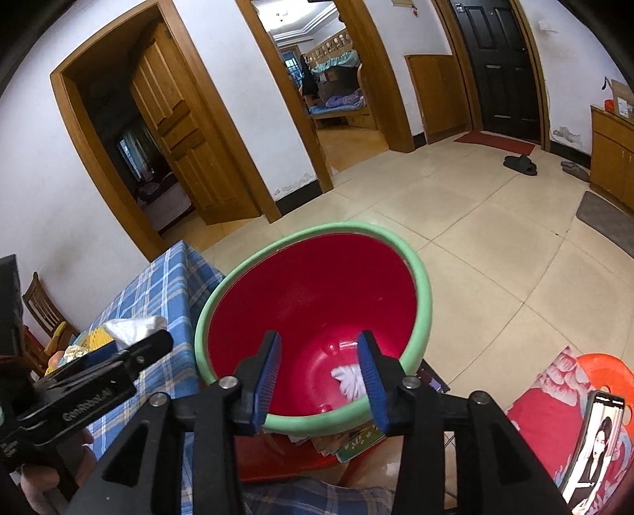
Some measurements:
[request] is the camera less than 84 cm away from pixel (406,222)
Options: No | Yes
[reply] No
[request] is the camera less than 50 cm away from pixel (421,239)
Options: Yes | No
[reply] No
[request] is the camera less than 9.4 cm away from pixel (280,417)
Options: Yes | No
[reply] No
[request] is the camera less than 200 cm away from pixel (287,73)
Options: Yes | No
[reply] Yes
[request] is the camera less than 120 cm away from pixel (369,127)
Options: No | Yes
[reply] No
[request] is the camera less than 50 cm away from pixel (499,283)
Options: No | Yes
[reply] No
